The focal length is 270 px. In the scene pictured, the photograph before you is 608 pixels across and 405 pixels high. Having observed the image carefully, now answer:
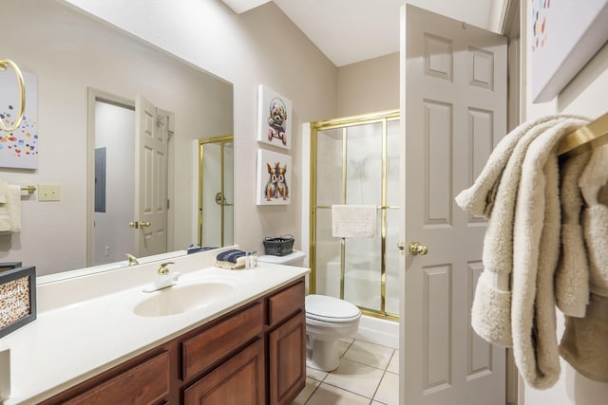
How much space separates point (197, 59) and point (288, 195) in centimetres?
119

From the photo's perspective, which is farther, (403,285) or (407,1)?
(407,1)

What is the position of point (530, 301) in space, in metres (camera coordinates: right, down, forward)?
(0.29, 0.13, 0.35)

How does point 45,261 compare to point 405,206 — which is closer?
point 45,261

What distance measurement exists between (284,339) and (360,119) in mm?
1938

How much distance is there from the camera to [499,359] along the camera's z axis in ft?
4.90

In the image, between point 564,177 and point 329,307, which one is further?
point 329,307

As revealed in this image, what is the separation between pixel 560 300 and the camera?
355 mm

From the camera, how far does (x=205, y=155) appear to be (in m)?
1.68

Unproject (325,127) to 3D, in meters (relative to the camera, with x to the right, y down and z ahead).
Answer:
(0.20, -0.72, 2.62)

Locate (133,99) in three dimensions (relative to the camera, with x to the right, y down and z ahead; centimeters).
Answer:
(-80, -49, 129)

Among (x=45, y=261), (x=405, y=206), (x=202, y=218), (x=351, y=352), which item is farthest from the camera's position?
(x=351, y=352)

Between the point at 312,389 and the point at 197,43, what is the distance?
87.2 inches

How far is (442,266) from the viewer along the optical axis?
1.41 meters

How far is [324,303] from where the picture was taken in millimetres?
2043

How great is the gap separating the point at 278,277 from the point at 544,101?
3.96 ft

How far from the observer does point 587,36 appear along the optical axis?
41cm

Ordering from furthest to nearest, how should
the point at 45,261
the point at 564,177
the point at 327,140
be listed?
the point at 327,140
the point at 45,261
the point at 564,177

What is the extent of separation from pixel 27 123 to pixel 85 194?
0.30 meters

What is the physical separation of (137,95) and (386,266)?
2186mm

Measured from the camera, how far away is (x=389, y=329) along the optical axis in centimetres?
229

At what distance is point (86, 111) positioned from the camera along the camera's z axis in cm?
111

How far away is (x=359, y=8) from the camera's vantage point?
221 centimetres
